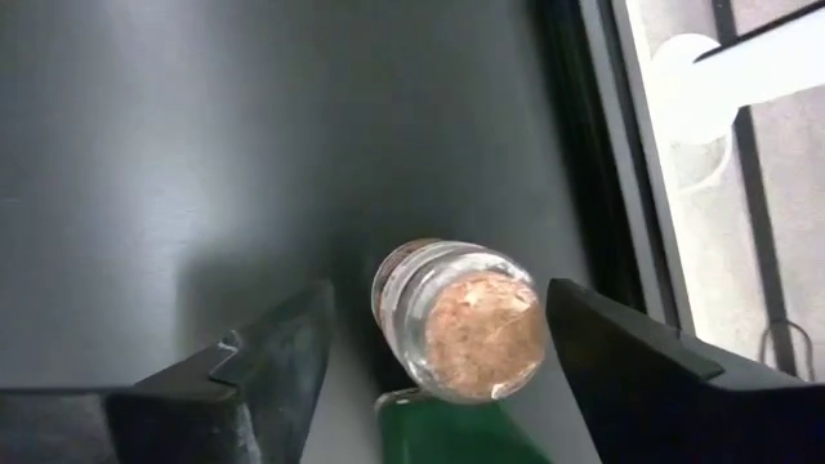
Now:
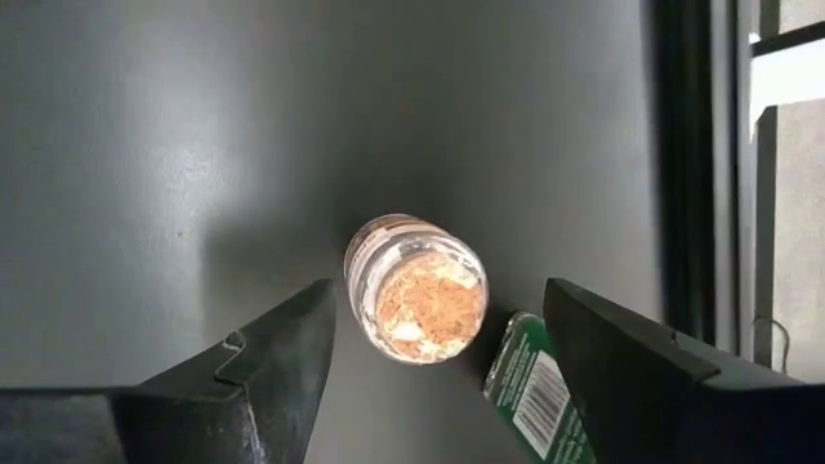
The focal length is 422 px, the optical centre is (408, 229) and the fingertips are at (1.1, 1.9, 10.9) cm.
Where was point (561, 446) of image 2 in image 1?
out of view
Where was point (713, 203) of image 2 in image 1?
[632, 239]
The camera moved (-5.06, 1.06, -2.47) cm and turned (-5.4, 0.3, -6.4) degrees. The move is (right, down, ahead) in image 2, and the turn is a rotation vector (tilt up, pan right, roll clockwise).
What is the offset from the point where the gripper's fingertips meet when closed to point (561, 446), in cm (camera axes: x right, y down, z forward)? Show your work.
Same point in image 1: out of view, so can't triangulate
Depth ≈ 13.2 cm
Right of the camera = (x - centre x) * depth / focal length = (561 - 408) * 13.2 / 422 = 4.8 cm
Down from the camera = (y - centre y) * depth / focal length = (446 - 229) * 13.2 / 422 = 6.8 cm
Offset = (right, down, depth) - fingertips = (4.8, 6.8, 13.2) - (1.1, 1.9, 10.9) = (3.7, 4.9, 2.3) cm
Would closing now pinch that exact spot? no
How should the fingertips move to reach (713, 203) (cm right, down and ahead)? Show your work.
Same point in image 1: (632, 239)
Lens distortion: small
Corrected for the turn = (632, 239) rotated by (5.4, -0.3, 6.4) degrees = (629, 224)
Shift in x = 629 - 713 = -84 px
Pixels from centre = 629 - 408 = 221 px
Depth = (focal length * move right - pixels from centre * move ahead) / shift = (422 * (-5.06) - 221 * (-2.47)) / (-84) = (-2135.32 - (-545.87)) / (-84) = -1589.45 / (-84) = 18.9 cm
Right of the camera ≈ 13.9 cm
Down from the camera ≈ -1.2 cm
Offset = (right, down, depth) - fingertips = (13.9, -1.2, 18.9) - (1.1, 1.9, 10.9) = (12.8, -3.1, 8.0) cm
Would closing now pinch that exact spot? no
